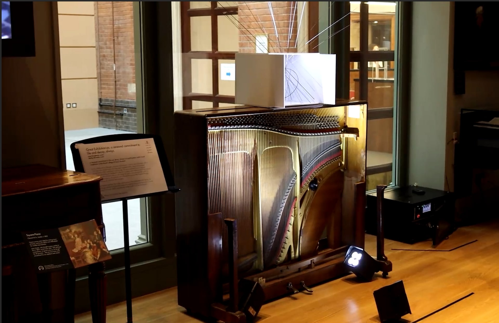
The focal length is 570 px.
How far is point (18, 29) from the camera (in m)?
2.707
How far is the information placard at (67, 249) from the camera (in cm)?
228.9
